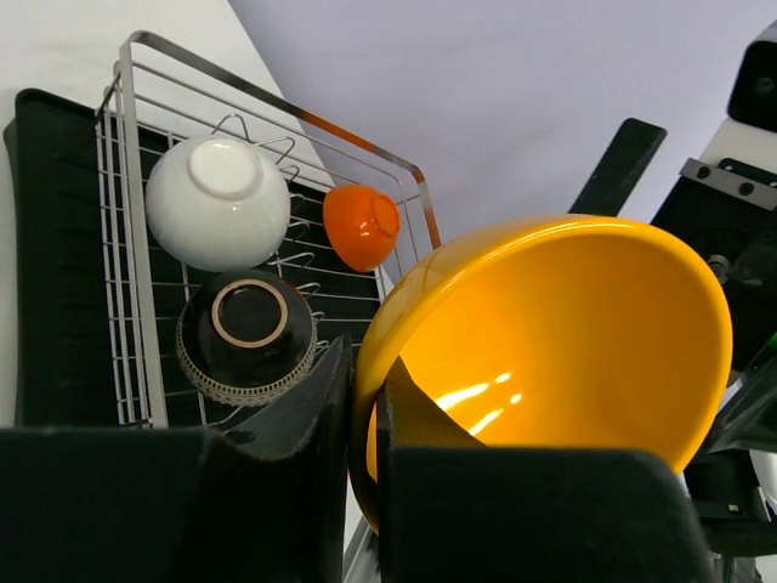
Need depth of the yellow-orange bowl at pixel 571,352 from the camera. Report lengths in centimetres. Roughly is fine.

17 cm

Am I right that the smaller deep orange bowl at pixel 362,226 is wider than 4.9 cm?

yes

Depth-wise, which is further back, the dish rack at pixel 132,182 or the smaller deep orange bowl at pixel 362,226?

the smaller deep orange bowl

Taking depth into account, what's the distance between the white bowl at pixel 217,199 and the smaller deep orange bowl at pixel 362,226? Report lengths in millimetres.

238 mm

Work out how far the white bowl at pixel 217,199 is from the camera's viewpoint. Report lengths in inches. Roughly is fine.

14 in

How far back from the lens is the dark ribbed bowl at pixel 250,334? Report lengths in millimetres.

336 mm

